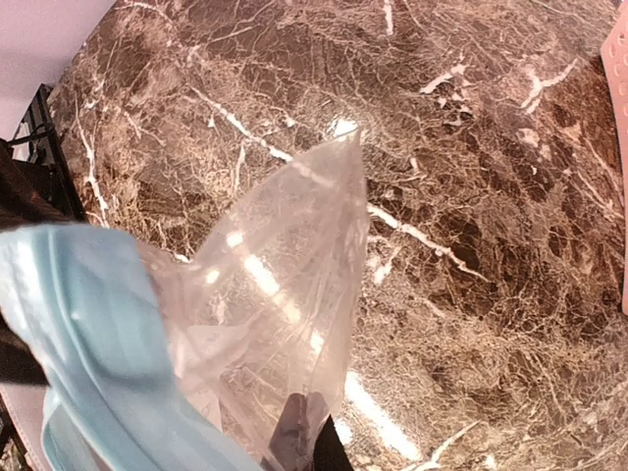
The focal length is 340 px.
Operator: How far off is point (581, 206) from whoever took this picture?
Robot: 16.6 cm
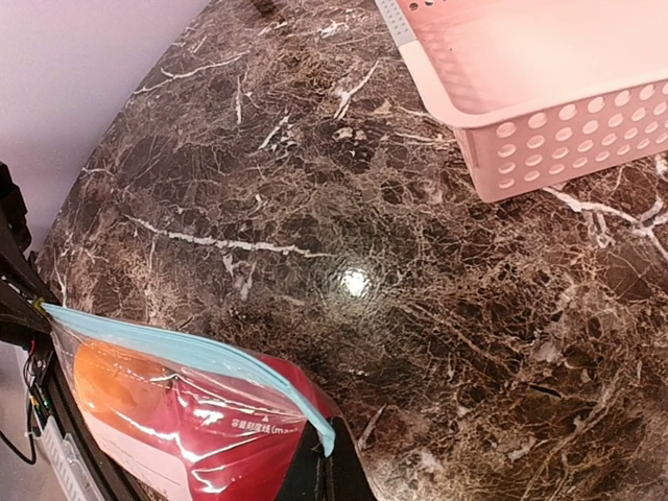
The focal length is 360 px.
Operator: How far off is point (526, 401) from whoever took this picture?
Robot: 14.4 cm
